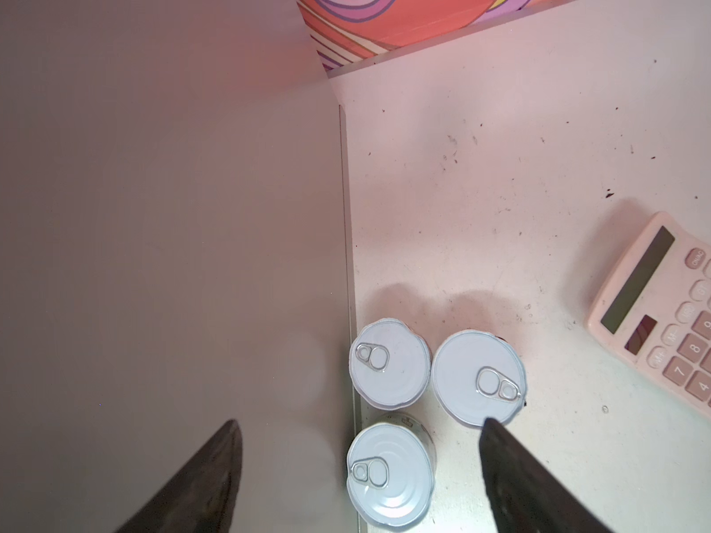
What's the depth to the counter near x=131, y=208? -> About 10.6 centimetres
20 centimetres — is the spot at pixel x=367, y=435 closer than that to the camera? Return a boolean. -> False
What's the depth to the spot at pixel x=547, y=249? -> About 31.6 centimetres
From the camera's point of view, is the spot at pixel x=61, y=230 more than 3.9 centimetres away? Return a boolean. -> True
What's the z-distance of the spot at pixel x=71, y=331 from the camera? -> About 8.4 centimetres
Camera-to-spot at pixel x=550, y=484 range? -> About 6.6 centimetres
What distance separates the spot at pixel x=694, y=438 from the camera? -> About 24.6 centimetres
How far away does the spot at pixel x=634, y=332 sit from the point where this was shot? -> About 25.4 centimetres
